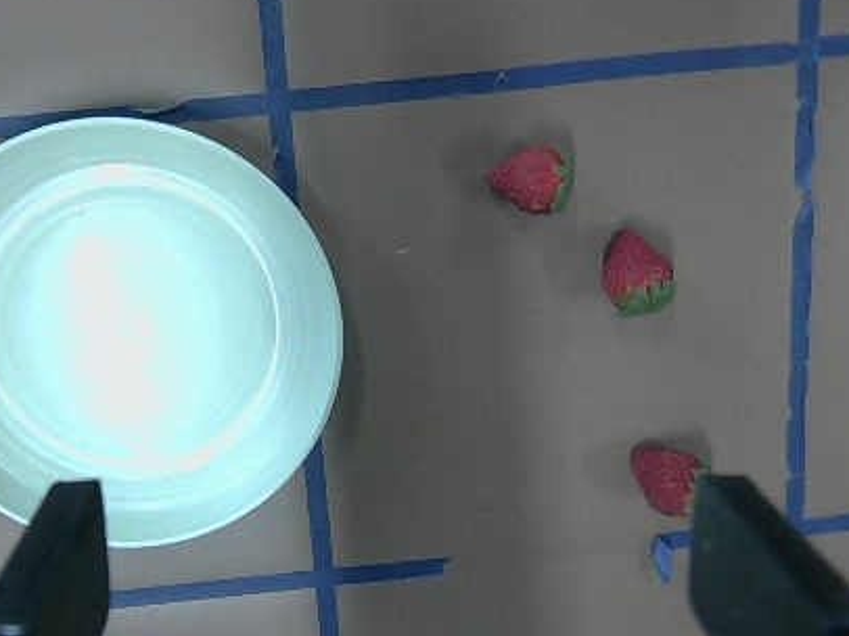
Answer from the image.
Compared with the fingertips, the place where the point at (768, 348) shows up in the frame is higher.
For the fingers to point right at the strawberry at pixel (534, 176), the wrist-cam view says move up.
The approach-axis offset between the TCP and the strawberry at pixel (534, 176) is 0.27 m.
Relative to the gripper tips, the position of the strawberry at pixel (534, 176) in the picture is higher.
